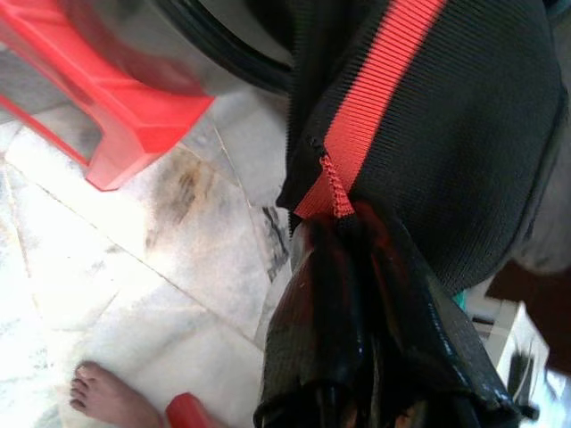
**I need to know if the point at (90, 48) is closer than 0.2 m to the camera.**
Nope.

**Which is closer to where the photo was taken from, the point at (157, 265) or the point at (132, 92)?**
point at (132, 92)

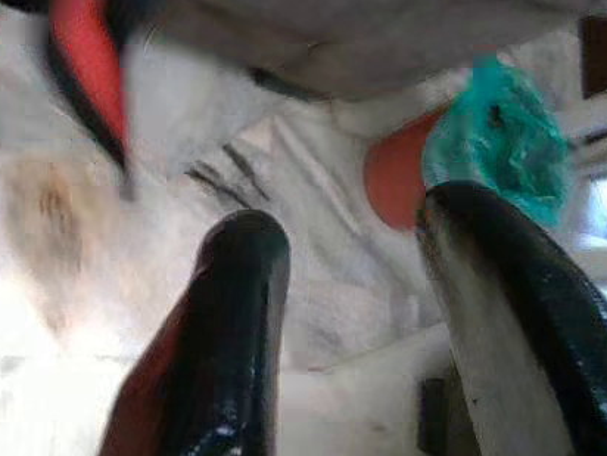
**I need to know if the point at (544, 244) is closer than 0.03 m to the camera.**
Nope.

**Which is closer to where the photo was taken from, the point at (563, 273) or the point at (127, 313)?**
point at (563, 273)

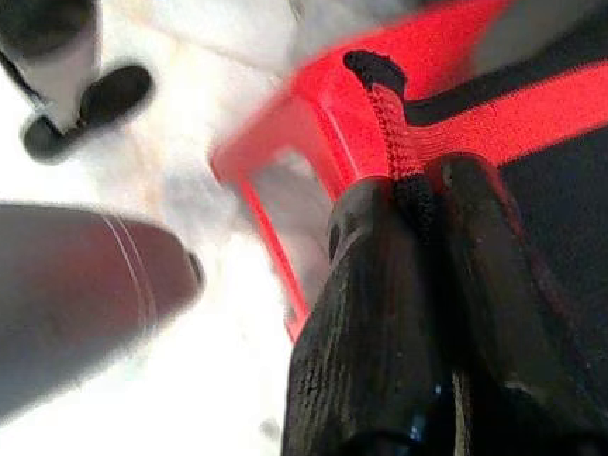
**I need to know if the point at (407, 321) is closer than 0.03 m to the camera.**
Nope.

